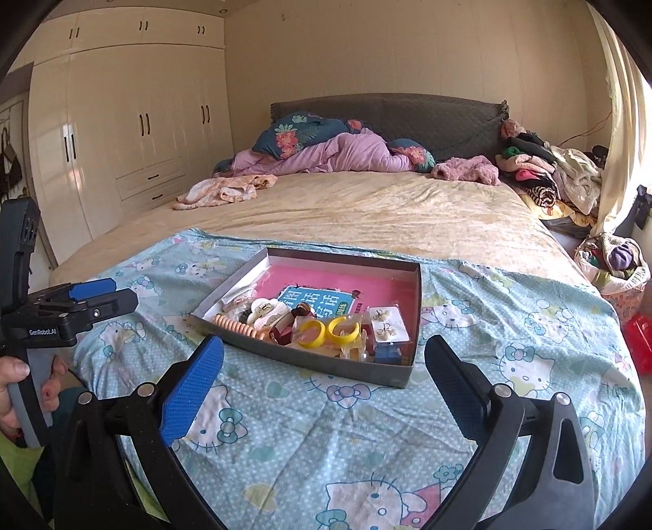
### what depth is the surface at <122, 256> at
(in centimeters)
The surface at <122, 256> is at a depth of 63.8 cm.

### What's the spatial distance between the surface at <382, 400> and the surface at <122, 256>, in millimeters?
The distance from the surface at <382, 400> to the surface at <122, 256> is 862 mm.

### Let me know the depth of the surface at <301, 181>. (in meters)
Seen from the camera, the surface at <301, 181> lies at a depth of 1.309 m.

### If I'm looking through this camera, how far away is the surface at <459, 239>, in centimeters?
Relative to the camera, the surface at <459, 239> sits at a depth of 58.2 cm.

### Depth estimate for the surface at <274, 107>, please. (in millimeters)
The distance between the lens and the surface at <274, 107> is 2126 mm.

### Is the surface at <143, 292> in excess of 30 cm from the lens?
Yes

